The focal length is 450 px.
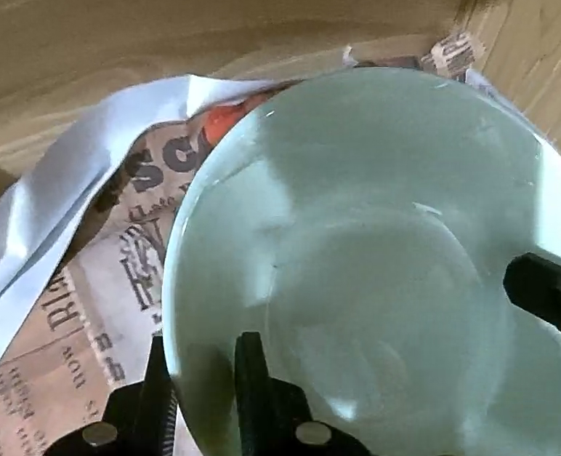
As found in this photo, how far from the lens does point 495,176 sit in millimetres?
150

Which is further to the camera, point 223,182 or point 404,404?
point 404,404

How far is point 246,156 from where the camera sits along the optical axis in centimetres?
12.8

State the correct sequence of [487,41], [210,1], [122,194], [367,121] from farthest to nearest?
[487,41] > [122,194] > [210,1] > [367,121]

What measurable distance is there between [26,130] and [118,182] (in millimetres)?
66

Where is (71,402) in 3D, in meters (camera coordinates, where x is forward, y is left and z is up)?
(0.181, 0.095, -0.082)

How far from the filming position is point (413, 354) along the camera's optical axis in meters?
0.15

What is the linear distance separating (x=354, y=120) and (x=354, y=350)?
0.08 meters

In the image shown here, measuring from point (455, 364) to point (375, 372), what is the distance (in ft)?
0.11

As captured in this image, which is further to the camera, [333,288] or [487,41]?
[487,41]

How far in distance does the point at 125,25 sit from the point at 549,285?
0.23 m

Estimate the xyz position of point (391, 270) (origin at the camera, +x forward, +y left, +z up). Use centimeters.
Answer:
(16.0, -4.1, -1.5)

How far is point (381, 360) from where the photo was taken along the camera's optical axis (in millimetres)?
150

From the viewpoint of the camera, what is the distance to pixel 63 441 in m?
0.07

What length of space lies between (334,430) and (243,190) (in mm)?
77

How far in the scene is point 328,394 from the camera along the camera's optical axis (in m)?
0.14

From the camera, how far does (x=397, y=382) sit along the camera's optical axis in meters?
0.15

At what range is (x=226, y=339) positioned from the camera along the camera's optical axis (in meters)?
0.13

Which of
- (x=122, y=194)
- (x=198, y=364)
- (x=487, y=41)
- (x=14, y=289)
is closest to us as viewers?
(x=198, y=364)

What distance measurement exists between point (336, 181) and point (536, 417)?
0.366 feet

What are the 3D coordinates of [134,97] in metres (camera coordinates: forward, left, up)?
(0.249, 0.085, 0.078)

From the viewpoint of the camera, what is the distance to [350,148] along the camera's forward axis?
148mm

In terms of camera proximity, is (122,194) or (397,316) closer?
(397,316)
